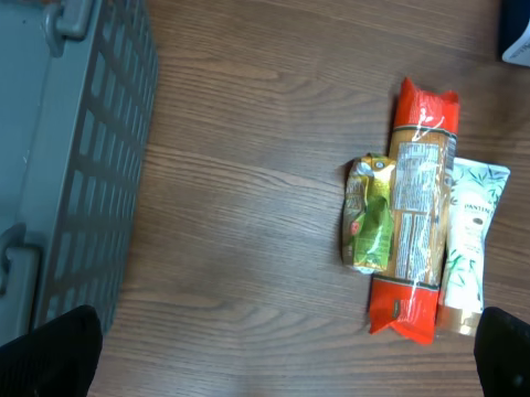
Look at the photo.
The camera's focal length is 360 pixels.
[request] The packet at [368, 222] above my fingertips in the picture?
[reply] Yes.
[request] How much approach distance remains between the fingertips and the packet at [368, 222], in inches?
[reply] About 10.6 in along the axis.
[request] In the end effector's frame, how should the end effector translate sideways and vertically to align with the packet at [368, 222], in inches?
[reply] Shift 3.6 in right and 4.8 in down.
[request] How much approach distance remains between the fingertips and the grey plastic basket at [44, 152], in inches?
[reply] About 4.0 in along the axis.
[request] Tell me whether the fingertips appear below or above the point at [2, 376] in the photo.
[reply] The fingertips appear above the point at [2, 376] in the photo.
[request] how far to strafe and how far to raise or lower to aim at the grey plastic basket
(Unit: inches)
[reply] It needs 4.7 in left and 0.6 in up.
